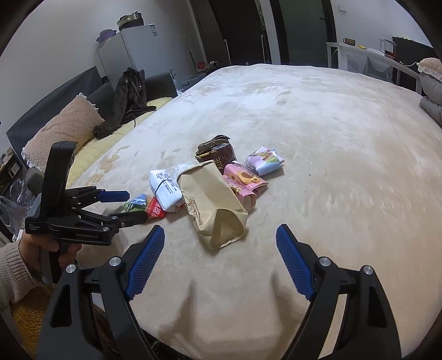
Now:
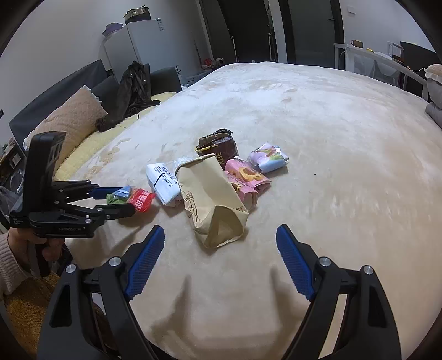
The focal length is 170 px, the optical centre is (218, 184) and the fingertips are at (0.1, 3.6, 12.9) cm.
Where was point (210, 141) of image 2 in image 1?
[209, 147]
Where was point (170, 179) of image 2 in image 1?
[170, 186]
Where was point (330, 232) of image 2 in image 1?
[326, 228]
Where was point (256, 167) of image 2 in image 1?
[254, 170]
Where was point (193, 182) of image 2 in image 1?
[194, 188]
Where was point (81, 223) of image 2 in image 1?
[99, 231]
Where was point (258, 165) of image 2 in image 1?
[255, 168]
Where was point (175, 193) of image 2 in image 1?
[175, 199]
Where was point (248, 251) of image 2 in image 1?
[249, 249]
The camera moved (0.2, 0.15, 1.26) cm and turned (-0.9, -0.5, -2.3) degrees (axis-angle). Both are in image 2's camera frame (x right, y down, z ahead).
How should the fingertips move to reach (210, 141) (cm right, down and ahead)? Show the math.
Match in image 1: (209, 147)
Lens distortion: small
Without the rotation = (209, 147) rotated by (0.9, 0.5, 2.3) degrees = (212, 144)
Shift in y = 144 − 141 = 3 px, too small to triangulate
Depth by eye ≈ 23.7 cm
Right of the camera = (x − centre x) × depth ÷ focal length = (210 − 218) × 23.7 ÷ 170 = -1.1 cm
Down from the camera = (y − centre y) × depth ÷ focal length = (141 − 184) × 23.7 ÷ 170 = -6.0 cm
Offset = (right, down, depth) − fingertips = (-1.1, -6.0, 23.7) − (0.1, 3.6, 12.9) = (-1.2, -9.6, 10.8) cm
Is that point where the fingertips would close? no
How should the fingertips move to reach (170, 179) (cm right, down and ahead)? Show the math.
Match in image 1: (170, 186)
Lens distortion: small
Without the rotation = (170, 186) rotated by (0.9, 0.5, 2.3) degrees = (172, 181)
Shift in x = 172 − 170 = 2 px, too small to triangulate
Depth by eye ≈ 22.1 cm
Right of the camera ≈ -6.5 cm
Down from the camera ≈ -0.6 cm
Offset = (right, down, depth) − fingertips = (-6.5, -0.6, 22.1) − (0.1, 3.6, 12.9) = (-6.6, -4.2, 9.2) cm
Is that point where the fingertips would close? no
